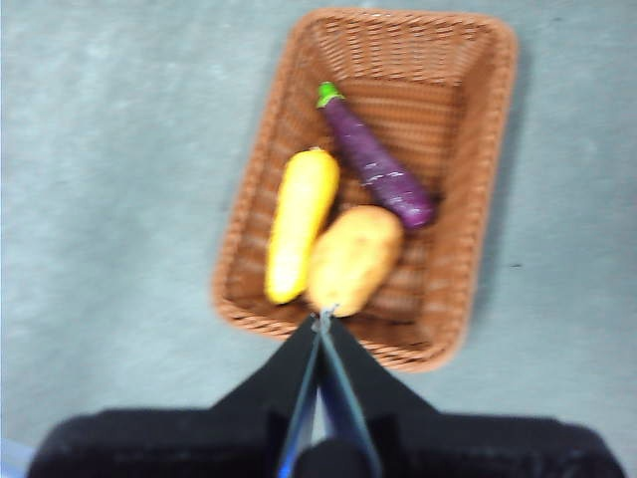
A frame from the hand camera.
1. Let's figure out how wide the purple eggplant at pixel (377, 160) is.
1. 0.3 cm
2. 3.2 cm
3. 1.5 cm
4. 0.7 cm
2
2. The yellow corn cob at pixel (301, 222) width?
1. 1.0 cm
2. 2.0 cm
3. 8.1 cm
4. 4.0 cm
4
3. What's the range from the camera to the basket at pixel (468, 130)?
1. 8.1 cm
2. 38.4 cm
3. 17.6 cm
2
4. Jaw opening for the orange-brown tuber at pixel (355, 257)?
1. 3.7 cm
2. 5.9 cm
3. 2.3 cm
2
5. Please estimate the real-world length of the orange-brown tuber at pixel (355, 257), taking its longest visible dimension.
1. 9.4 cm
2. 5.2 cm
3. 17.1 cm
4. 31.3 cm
1
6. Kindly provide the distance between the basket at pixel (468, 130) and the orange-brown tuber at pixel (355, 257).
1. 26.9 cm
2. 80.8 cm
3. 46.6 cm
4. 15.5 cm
4
